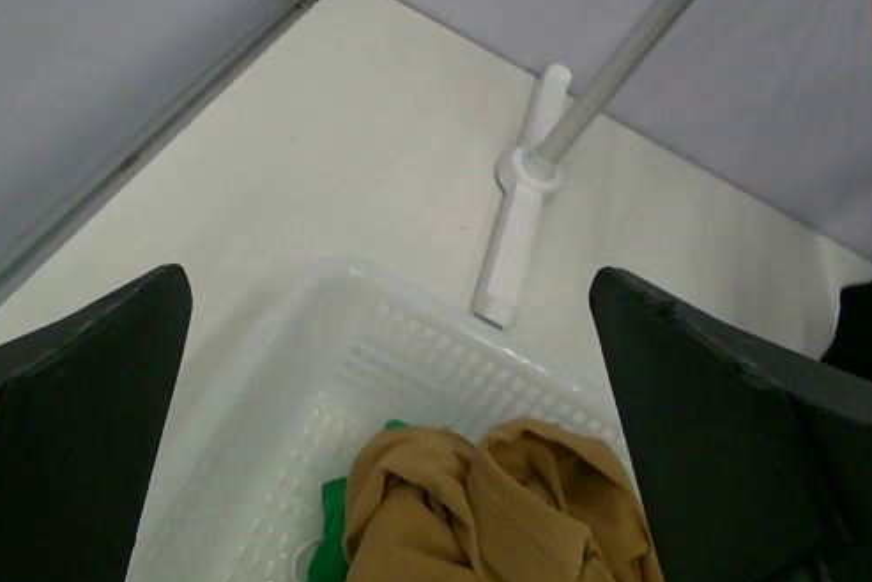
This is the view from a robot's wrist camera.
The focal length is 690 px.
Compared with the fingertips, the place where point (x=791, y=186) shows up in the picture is higher.
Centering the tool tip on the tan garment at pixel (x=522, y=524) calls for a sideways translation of 5.5 cm to the right.
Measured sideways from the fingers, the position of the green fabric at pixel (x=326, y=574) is 4.0 cm to the left.
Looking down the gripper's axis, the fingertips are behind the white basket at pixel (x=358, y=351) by 12.8 cm.
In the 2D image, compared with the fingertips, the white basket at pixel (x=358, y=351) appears lower.
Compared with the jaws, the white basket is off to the left.
